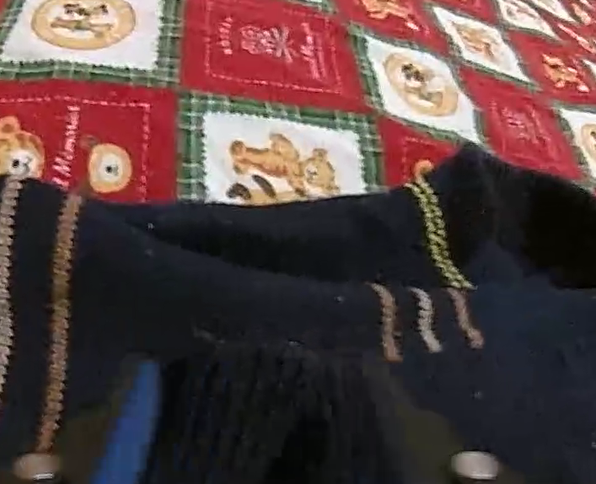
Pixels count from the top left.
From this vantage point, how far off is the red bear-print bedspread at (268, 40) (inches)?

Depth: 10.6 inches.

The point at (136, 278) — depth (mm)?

The camera is 145 millimetres from the point at (136, 278).

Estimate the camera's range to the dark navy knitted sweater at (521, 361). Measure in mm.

Looks like 187 millimetres.

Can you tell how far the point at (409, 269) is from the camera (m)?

It's roughly 0.204 metres from the lens.

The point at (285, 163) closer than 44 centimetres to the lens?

Yep.

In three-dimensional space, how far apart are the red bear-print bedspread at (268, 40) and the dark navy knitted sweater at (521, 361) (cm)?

About 20.5 centimetres, straight-line.

